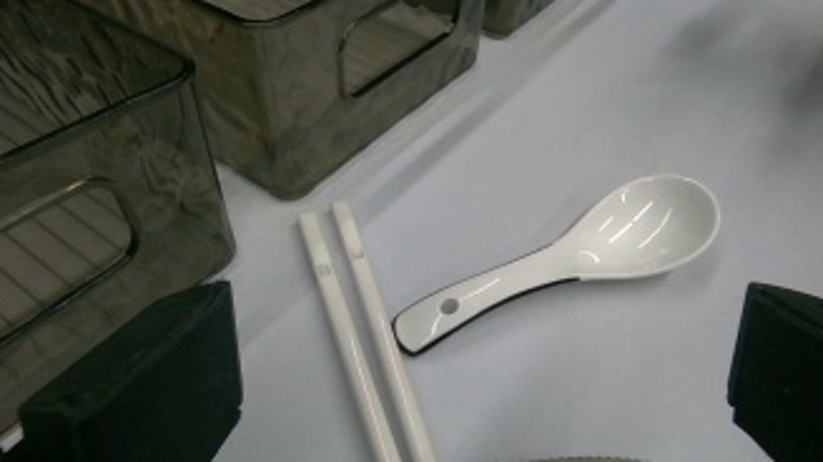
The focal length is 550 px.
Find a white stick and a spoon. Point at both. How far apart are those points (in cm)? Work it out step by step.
White stick: at (367, 400), depth ≈ 17.5 cm
Spoon: at (648, 227), depth ≈ 21.9 cm
Difference in the image plane ≈ 12.2 cm
Depth difference = 21.9 - 17.5 = 4.4 cm
Total distance = √(difference in the image plane² + depth difference²) = √(12.2² + 4.4²) = 13.0 cm
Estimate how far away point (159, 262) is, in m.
0.17
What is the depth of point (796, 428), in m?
0.08
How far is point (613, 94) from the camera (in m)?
0.30
